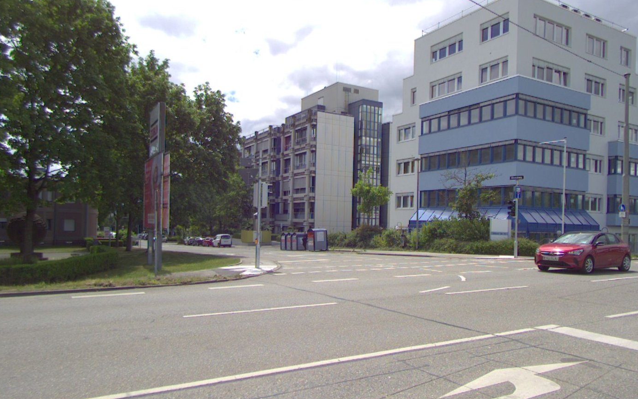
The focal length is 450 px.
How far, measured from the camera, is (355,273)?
44.6 ft

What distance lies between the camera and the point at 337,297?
30.8 feet

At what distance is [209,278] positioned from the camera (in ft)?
40.8

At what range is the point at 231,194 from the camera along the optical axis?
7514 cm

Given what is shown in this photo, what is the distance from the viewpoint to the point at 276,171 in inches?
2987

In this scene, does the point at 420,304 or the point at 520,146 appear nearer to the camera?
the point at 420,304

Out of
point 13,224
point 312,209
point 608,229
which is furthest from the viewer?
point 312,209

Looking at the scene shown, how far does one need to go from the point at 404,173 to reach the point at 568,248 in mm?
35078

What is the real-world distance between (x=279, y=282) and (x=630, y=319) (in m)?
7.20

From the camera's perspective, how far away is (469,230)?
3065 cm

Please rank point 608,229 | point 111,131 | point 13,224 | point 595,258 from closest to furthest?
point 595,258
point 111,131
point 13,224
point 608,229

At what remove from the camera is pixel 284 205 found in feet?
244

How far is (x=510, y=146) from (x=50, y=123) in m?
34.2

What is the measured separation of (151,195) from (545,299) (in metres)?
15.3

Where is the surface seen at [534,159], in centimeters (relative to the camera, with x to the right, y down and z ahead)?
(1837, -328, 4018)

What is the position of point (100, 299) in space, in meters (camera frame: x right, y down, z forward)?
(-4.33, 1.90, 8.73)

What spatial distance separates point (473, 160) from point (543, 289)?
33134mm

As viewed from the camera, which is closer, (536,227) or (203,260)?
(203,260)

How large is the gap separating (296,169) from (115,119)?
1853 inches

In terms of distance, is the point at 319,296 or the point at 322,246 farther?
the point at 322,246

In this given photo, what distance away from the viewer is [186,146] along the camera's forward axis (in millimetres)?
25049

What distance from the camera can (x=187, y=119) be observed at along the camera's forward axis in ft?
82.8

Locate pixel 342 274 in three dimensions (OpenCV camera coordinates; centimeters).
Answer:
(66, 210, 1322)
